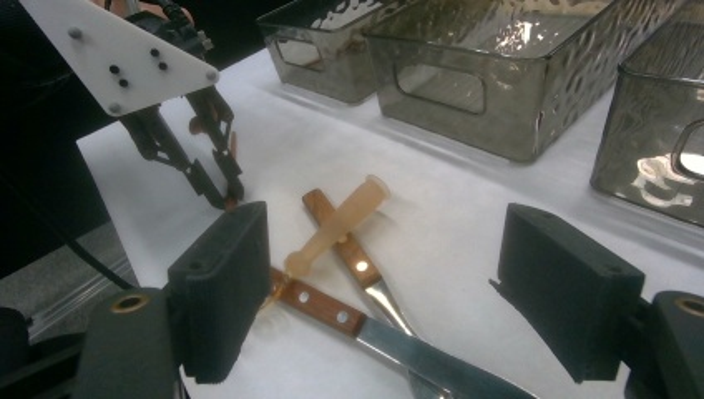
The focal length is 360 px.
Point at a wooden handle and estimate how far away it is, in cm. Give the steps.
Pixel: (299, 295)
Edges: (307, 315), (319, 291)
Size in the image = sqrt((319 - 307)^2 + (315 - 291)^2) = 27 px
True size: about 1.4 cm
Distance = focal length * true size / size in the image = 360 * 1.4 / 27 = 18.7 cm
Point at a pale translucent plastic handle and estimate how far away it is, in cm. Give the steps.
Pixel: (371, 195)
Edges: (290, 273), (382, 182)
Size in the image = sqrt((382 - 290)^2 + (273 - 182)^2) = 129 px
True size: about 8.1 cm
Distance = focal length * true size / size in the image = 360 * 8.1 / 129 = 22.6 cm
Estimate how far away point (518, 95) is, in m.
0.216
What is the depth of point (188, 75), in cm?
19.8
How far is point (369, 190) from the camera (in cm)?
23.0
